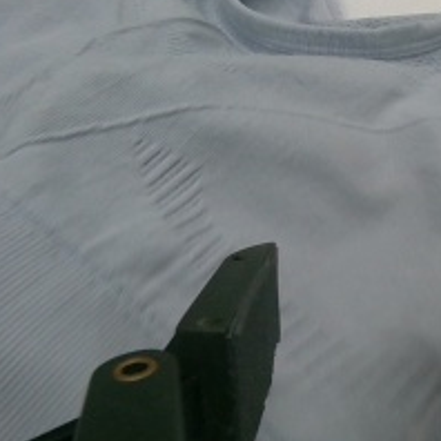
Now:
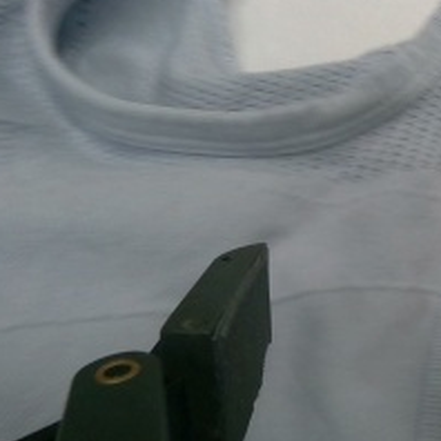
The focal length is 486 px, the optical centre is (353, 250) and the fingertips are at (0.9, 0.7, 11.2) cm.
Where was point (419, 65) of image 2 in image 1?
out of view
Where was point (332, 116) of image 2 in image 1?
[430, 31]
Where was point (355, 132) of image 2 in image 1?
out of view
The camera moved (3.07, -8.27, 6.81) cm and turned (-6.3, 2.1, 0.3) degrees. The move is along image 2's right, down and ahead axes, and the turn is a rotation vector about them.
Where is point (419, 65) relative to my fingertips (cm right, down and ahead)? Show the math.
In image 1: out of view, so can't triangulate
Estimated depth ≈ 16.7 cm
Right of the camera = (x - centre x) · depth / focal length = (419 - 353) · 16.7 / 486 = 2.3 cm
Down from the camera = (y - centre y) · depth / focal length = (65 - 250) · 16.7 / 486 = -6.4 cm
From the fingertips = (right, down, depth) - fingertips = (2.3, -6.4, 16.7) - (0.9, 0.7, 11.2) = (1.4, -7.1, 5.5) cm
Is that point where the fingertips would close? no
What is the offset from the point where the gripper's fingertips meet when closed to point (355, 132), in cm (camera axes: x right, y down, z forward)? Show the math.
In image 1: out of view, so can't triangulate
Estimated depth ≈ 17.1 cm
Right of the camera = (x - centre x) · depth / focal length = (355 - 353) · 17.1 / 486 = 0.1 cm
Down from the camera = (y - centre y) · depth / focal length = (132 - 250) · 17.1 / 486 = -4.2 cm
From the fingertips = (right, down, depth) - fingertips = (0.1, -4.2, 17.1) - (0.9, 0.7, 11.2) = (-0.8, -4.9, 5.9) cm
Is that point where the fingertips would close? no
